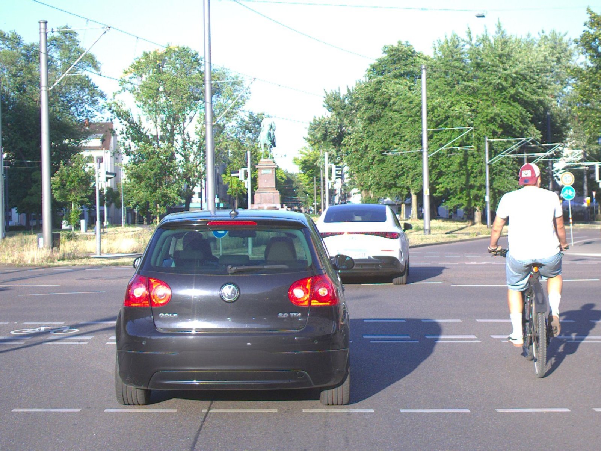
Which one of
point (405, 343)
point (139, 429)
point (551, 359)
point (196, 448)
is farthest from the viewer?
point (405, 343)

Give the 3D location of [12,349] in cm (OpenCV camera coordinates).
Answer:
(-297, 128, 1332)

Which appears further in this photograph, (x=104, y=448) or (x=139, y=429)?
(x=139, y=429)

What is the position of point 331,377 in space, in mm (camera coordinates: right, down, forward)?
(215, 1026, 8778)

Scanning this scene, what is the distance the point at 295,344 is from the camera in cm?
872

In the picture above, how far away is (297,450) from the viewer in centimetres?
794

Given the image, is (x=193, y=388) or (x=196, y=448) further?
(x=193, y=388)

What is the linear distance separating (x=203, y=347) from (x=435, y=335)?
6180mm

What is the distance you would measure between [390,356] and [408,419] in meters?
3.57

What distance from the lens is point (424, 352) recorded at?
13.0 m

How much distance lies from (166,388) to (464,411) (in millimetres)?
2275

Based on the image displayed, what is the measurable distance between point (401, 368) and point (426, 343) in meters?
1.92

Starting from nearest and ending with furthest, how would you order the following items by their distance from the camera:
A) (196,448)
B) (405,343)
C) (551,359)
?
(196,448) < (551,359) < (405,343)

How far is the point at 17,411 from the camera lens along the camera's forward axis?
933 centimetres

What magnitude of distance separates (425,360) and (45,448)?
17.0ft

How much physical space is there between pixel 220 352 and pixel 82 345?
5.27m

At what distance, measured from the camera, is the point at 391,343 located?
45.2 ft

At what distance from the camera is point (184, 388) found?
8670mm

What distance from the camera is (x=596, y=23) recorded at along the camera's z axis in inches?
2426

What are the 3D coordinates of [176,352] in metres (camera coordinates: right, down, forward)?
(-0.84, 0.85, 8.72)

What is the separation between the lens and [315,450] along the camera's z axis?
793 cm

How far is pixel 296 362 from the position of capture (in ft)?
28.6

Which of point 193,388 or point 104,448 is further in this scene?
point 193,388
